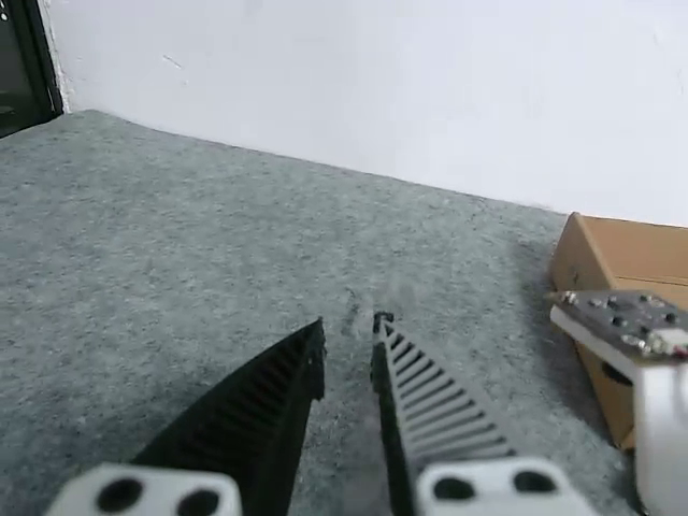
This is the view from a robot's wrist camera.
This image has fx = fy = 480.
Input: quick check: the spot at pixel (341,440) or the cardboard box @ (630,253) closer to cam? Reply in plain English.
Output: Closer: the spot at pixel (341,440)
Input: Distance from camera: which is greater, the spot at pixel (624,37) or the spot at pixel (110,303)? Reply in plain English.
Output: The spot at pixel (624,37) is further away.
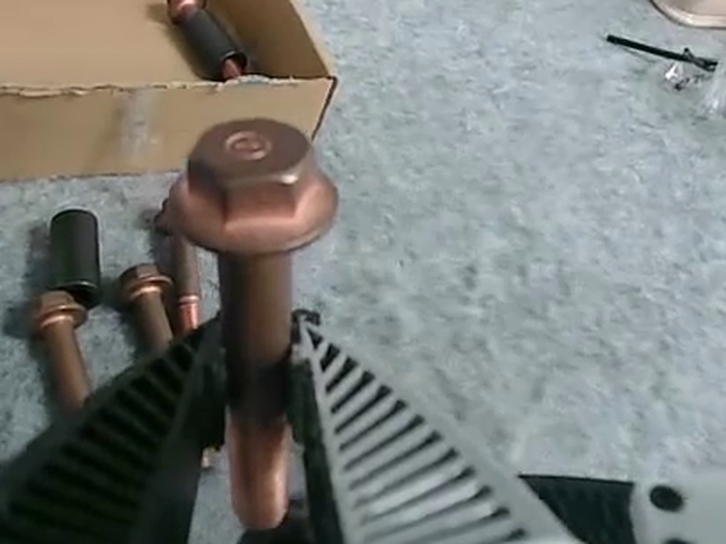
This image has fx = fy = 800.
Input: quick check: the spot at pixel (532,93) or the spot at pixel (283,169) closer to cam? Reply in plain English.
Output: Closer: the spot at pixel (283,169)
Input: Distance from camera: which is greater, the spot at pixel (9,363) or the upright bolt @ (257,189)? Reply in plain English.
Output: The spot at pixel (9,363) is further away.
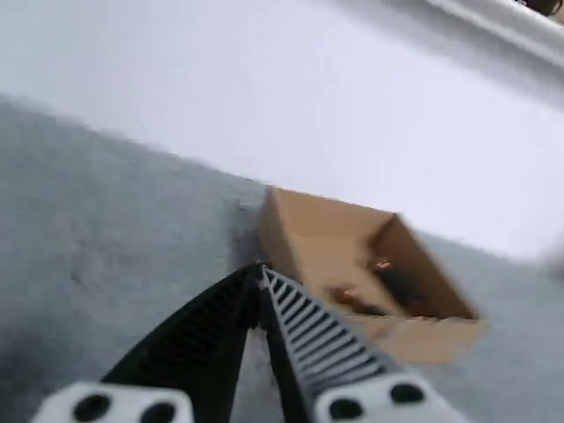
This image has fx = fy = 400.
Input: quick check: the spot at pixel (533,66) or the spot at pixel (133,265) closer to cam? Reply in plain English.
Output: Closer: the spot at pixel (133,265)
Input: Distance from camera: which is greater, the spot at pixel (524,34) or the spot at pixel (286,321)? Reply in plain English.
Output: The spot at pixel (524,34) is further away.
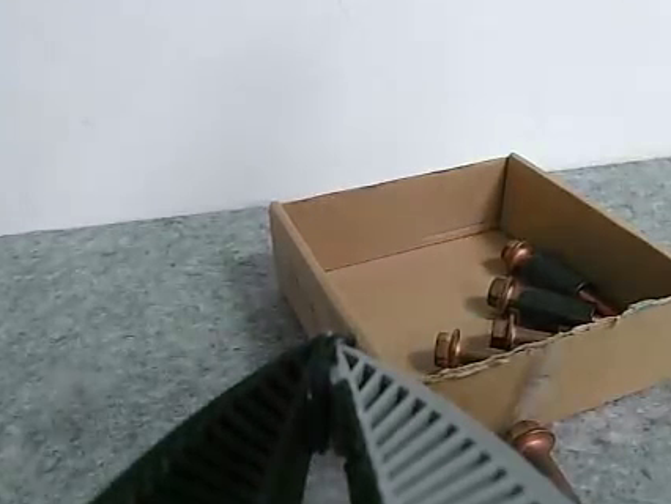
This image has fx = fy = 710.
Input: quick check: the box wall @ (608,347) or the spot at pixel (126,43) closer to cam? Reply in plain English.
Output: Closer: the box wall @ (608,347)
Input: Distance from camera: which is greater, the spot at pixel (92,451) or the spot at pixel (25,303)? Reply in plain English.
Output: The spot at pixel (25,303) is further away.
